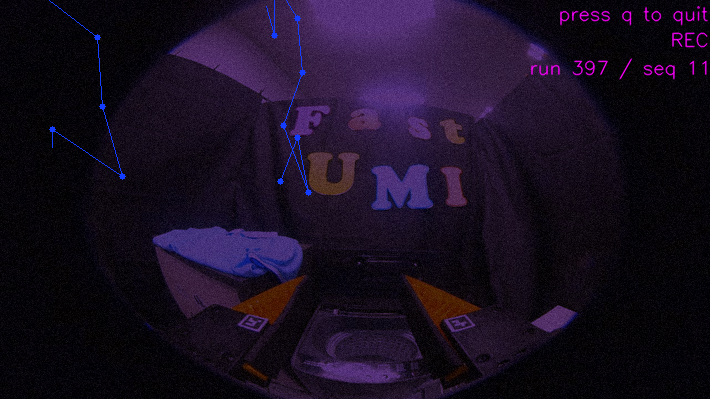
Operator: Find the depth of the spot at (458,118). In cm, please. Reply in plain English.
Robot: Looks like 115.0 cm.
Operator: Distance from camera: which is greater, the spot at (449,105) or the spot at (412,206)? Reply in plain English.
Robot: The spot at (449,105), I'd say.
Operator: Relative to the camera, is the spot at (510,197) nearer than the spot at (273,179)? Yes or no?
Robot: Yes
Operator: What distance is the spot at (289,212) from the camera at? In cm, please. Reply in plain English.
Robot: 105.5 cm, roughly.
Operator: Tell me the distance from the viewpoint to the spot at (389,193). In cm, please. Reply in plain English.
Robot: Roughly 101.6 cm.
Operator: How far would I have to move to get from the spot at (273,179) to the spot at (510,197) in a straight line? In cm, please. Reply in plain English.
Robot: They're about 144.8 cm apart.
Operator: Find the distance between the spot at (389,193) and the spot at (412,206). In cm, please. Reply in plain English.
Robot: They're about 15.6 cm apart.
